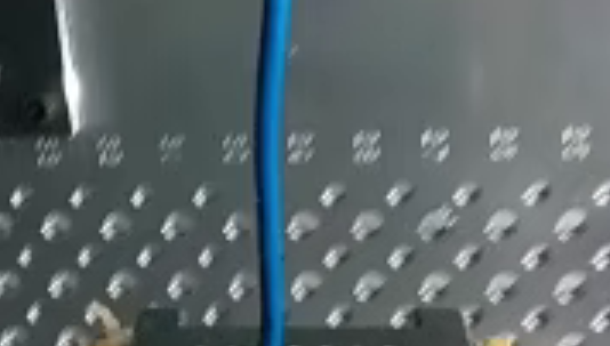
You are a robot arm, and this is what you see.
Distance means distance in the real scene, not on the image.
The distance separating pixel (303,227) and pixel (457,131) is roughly 6 cm.
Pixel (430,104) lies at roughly 30 cm from the camera.
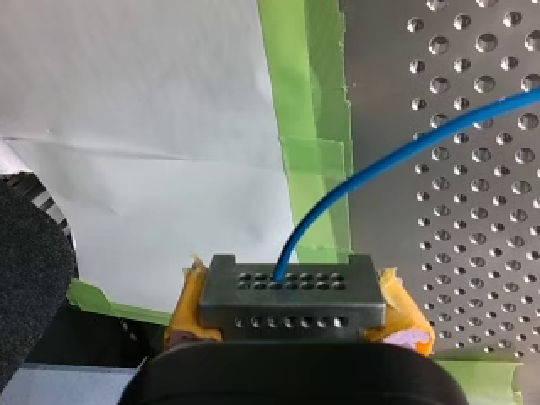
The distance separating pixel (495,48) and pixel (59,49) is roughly 27 cm.
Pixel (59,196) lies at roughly 48 cm from the camera.
